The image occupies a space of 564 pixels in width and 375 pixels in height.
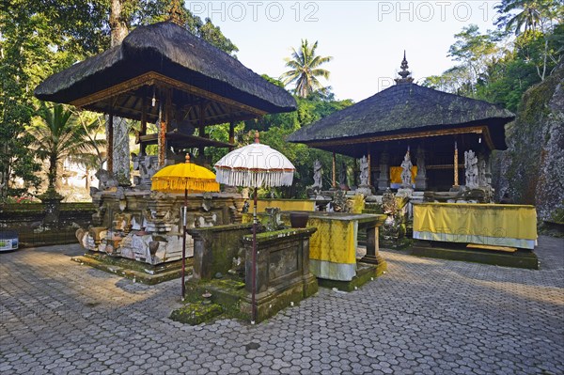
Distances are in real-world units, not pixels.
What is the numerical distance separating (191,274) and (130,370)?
410cm

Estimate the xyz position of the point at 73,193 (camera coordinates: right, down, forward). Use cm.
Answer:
(-2355, 64, 3425)

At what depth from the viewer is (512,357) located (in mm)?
3451

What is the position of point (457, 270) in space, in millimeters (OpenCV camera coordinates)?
(4493, 2120, 7762)

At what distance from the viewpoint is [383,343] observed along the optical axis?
12.3ft

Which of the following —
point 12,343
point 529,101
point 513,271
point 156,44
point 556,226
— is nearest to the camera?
point 12,343

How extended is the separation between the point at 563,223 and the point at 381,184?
29.7 feet

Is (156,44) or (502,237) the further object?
(502,237)

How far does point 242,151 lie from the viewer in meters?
4.61

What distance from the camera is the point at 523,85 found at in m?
26.9

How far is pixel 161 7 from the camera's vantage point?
1681 cm

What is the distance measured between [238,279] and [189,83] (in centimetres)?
557

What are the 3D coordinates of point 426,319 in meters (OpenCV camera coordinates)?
(2.16, 1.97, 4.54)

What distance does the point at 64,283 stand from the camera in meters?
6.42

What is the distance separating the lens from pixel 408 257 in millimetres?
9500

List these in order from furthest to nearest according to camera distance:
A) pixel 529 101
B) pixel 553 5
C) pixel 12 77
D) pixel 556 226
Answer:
pixel 553 5 → pixel 529 101 → pixel 556 226 → pixel 12 77

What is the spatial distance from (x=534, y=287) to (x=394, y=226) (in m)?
5.11

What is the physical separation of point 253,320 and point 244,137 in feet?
63.5

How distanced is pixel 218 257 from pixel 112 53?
5.58m

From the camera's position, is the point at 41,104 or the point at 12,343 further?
the point at 41,104

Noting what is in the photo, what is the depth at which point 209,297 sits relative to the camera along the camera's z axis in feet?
16.1

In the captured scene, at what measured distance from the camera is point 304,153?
24406 millimetres

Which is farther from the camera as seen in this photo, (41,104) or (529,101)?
(529,101)
